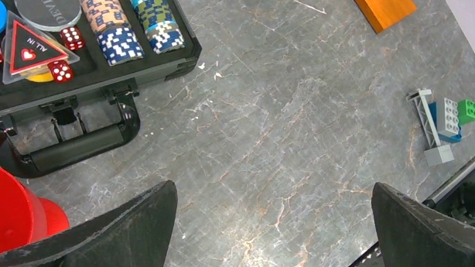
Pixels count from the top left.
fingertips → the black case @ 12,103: 30.9 cm.
